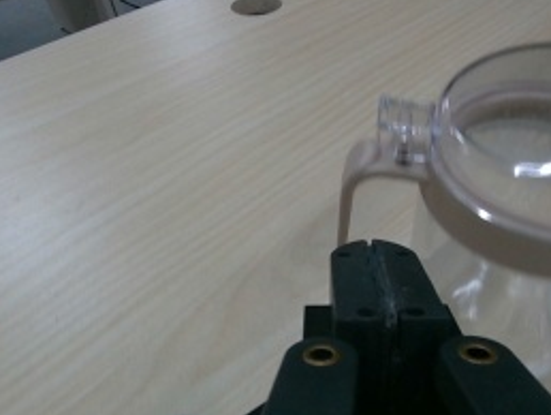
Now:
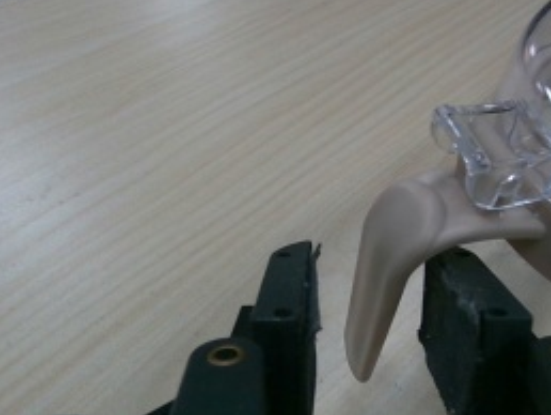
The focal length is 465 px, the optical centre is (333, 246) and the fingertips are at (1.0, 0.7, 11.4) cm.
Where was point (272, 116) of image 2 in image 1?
[261, 142]
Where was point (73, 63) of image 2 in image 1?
[98, 102]
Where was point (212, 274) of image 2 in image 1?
[210, 266]
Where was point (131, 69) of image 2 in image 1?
[145, 106]
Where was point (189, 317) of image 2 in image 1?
[191, 298]
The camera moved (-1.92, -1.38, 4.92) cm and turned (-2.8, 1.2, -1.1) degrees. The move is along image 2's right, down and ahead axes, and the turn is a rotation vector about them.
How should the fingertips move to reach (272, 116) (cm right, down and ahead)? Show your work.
Same point in image 1: (261, 142)
Lens distortion: small
Without the rotation = (261, 142) rotated by (2.8, -1.2, 1.1) degrees = (252, 116)
Shift in x = 252 − 272 = -20 px
Pixels from centre = 252 − 333 = -81 px
Depth = (focal length × move right − pixels from centre × move ahead) / shift = (465 × (-1.92) − (-81) × 4.92) / (-20) = (-892.8 − (-398.52)) / (-20) = -494.28 / (-20) = 24.7 cm
Right of the camera = (x − centre x) × depth / focal length = (272 − 333) × 24.7 / 465 = -3.2 cm
Down from the camera = (y − centre y) × depth / focal length = (116 − 246) × 24.7 / 465 = -6.9 cm
Offset = (right, down, depth) − fingertips = (-3.2, -6.9, 24.7) − (1.0, 0.7, 11.4) = (-4.2, -7.6, 13.3) cm
Is that point where the fingertips would close? no
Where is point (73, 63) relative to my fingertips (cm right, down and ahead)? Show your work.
Same point in image 1: (98, 102)
Lens distortion: small
Without the rotation = (98, 102) rotated by (2.8, -1.2, 1.1) degrees = (85, 70)
Shift in x = 85 − 73 = 12 px
Pixels from centre = 85 − 333 = -248 px
Depth = (focal length × move right − pixels from centre × move ahead) / shift = (465 × (-1.92) − (-248) × 4.92) / 12 = (-892.8 − (-1220.16)) / 12 = 327.36 / 12 = 27.3 cm
Right of the camera ≈ -15.5 cm
Down from the camera ≈ -10.8 cm
Offset = (right, down, depth) − fingertips = (-15.5, -10.8, 27.3) − (1.0, 0.7, 11.4) = (-16.5, -11.5, 15.9) cm
Is that point where the fingertips would close? no
